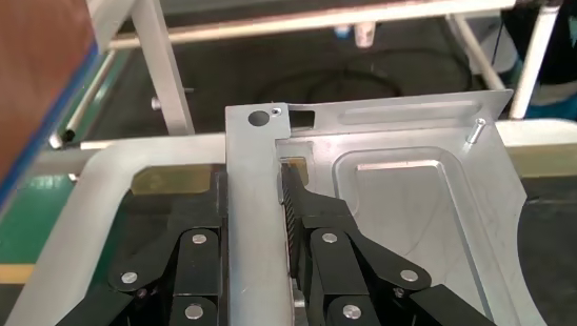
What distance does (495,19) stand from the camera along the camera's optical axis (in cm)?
142.1

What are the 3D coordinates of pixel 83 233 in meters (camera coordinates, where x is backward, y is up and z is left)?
(-0.468, -0.077, 0.221)

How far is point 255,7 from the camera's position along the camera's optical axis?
2.759 feet

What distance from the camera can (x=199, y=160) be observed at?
54.7 centimetres

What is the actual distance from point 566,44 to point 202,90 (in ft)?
3.520

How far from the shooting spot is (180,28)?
33.62 inches

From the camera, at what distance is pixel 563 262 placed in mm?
372

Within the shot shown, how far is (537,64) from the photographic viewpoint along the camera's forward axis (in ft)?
3.092

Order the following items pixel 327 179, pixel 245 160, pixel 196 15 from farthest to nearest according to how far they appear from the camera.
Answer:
1. pixel 196 15
2. pixel 327 179
3. pixel 245 160

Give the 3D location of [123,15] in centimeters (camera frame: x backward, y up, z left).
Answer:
(-42.4, 14.1, 15.7)

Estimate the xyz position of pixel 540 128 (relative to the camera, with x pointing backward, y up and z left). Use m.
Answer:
(-0.495, 0.034, -0.249)

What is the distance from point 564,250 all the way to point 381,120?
10.15 inches

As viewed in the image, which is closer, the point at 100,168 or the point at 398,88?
the point at 100,168

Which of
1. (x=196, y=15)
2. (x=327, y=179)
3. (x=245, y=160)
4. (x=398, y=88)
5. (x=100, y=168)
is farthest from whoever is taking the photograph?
(x=398, y=88)

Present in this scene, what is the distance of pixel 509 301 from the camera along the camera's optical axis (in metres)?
0.174

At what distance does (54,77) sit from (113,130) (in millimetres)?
1149

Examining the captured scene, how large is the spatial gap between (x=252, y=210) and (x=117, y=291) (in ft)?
0.206

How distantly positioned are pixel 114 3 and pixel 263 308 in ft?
1.174

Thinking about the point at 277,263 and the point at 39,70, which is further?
the point at 39,70

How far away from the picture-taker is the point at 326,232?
12.4cm

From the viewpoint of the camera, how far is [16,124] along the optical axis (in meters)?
0.172

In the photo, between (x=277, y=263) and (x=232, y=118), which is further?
(x=232, y=118)

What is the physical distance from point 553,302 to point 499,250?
0.669 feet
